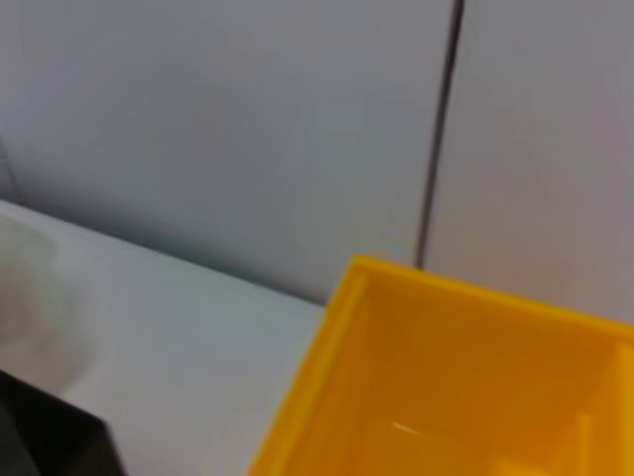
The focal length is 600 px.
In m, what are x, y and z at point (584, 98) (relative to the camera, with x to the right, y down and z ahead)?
(0.144, -0.078, 0.334)

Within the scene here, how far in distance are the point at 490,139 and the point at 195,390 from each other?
244 mm

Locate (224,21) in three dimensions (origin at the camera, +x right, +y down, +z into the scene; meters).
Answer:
(-0.064, -0.141, 0.389)

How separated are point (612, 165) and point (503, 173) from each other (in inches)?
2.41

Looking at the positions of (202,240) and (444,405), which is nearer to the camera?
(444,405)

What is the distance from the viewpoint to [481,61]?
34.2 centimetres

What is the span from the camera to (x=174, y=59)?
425mm

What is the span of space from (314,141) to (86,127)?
0.669 ft

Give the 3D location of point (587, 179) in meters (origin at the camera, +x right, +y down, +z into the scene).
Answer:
(0.158, -0.036, 0.363)

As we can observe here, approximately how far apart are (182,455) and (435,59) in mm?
273

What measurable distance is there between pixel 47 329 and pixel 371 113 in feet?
0.889

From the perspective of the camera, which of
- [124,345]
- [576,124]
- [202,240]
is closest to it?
[576,124]

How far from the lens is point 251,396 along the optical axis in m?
0.386

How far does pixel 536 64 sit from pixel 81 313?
345 millimetres

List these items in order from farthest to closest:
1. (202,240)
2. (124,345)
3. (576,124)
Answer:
1. (202,240)
2. (124,345)
3. (576,124)

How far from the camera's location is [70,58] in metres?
0.458

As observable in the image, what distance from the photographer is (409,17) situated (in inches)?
13.47

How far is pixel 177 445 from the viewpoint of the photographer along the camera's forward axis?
14.06 inches

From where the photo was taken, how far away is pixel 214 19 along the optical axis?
0.392m

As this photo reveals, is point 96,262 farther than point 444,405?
Yes

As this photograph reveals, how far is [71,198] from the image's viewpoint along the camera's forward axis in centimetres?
55.6

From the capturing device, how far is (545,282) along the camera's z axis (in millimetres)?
420

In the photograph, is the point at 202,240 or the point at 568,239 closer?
the point at 568,239
